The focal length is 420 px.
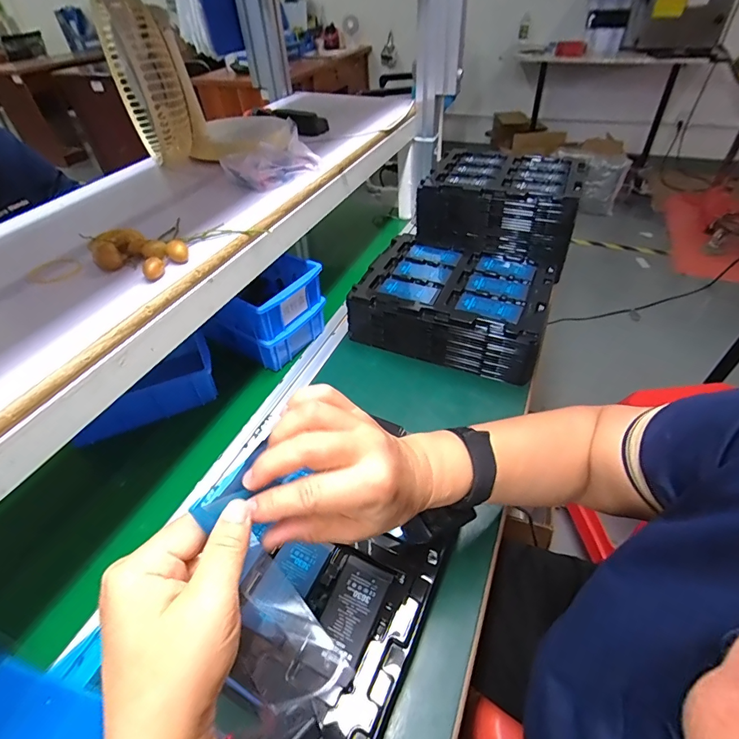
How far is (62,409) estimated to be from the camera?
12.68 inches

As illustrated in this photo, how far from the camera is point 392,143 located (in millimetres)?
906

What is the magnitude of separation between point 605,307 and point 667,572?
2247 millimetres

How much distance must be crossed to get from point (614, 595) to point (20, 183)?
1.122 meters

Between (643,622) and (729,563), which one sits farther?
(643,622)

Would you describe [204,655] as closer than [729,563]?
Yes

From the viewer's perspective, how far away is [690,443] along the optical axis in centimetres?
27.1

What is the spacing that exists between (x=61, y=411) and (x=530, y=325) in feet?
1.721

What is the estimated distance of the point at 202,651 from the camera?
7.12 inches

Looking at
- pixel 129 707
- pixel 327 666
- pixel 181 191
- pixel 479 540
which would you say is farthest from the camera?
pixel 181 191

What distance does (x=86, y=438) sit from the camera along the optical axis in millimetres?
535

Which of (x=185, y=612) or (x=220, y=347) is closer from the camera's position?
(x=185, y=612)

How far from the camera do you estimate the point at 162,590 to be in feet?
0.644

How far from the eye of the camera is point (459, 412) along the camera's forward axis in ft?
1.976

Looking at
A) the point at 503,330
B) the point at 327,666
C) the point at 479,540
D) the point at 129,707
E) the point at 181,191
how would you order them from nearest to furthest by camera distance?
the point at 129,707 → the point at 327,666 → the point at 479,540 → the point at 503,330 → the point at 181,191

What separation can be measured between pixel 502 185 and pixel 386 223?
1.155 feet

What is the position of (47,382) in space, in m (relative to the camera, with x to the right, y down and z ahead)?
(-0.236, 0.010, 0.309)

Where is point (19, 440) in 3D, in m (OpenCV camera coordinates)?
(-0.248, 0.050, 0.298)

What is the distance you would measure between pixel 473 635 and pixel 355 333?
1.402ft

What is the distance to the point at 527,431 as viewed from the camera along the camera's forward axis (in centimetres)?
36.7

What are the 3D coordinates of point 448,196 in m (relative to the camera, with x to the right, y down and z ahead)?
(0.140, -0.307, 0.748)

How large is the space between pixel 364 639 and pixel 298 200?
489 mm

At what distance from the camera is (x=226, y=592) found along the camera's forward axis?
0.196m
